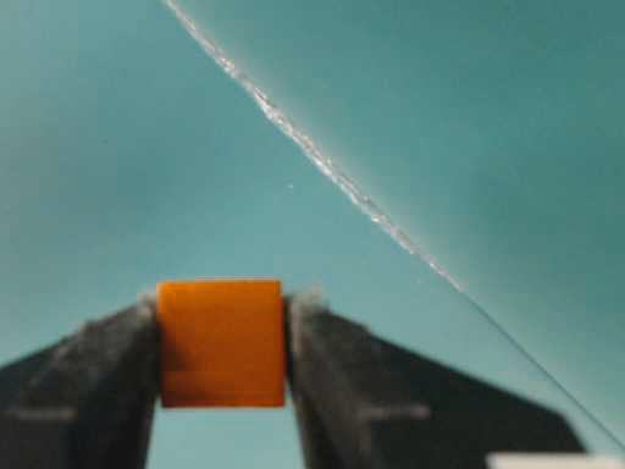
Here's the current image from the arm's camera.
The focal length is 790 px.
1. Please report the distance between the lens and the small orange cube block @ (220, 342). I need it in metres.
0.138
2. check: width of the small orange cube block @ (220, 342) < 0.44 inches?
No.
